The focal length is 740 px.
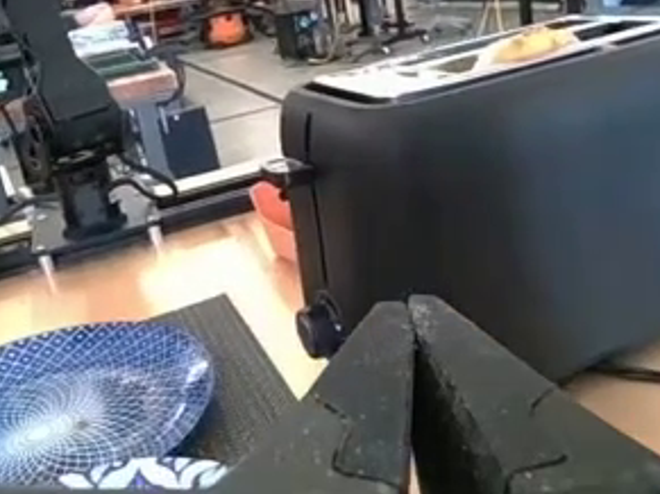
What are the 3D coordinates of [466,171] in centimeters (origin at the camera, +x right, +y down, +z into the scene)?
(6.2, -3.5, 33.4)

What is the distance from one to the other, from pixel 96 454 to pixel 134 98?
1.637 meters

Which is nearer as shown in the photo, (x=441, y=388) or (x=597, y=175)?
(x=441, y=388)

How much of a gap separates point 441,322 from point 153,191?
726 millimetres

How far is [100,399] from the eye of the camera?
45.9 cm

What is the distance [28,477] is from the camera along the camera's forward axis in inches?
15.52

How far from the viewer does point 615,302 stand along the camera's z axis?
389mm

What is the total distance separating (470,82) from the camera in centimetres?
33.9

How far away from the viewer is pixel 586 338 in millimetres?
387

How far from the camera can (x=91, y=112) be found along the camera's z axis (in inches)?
27.28

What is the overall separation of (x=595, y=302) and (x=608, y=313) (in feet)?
0.043

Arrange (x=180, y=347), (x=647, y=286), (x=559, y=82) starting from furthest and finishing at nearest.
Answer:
(x=180, y=347) → (x=647, y=286) → (x=559, y=82)

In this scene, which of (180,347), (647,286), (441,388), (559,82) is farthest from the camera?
(180,347)

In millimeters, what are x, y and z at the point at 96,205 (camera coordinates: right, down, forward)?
(-233, -42, 731)

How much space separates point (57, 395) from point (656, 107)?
38.8 centimetres

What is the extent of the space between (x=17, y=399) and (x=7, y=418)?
0.76 inches

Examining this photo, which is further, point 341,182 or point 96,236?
point 96,236

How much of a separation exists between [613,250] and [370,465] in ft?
1.142

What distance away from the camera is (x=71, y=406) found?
0.455 meters

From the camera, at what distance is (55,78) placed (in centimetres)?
67.4

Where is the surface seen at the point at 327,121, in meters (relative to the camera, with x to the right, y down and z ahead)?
(-0.001, -0.062, 0.358)

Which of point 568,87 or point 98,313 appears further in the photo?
point 98,313

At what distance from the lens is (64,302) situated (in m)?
0.630
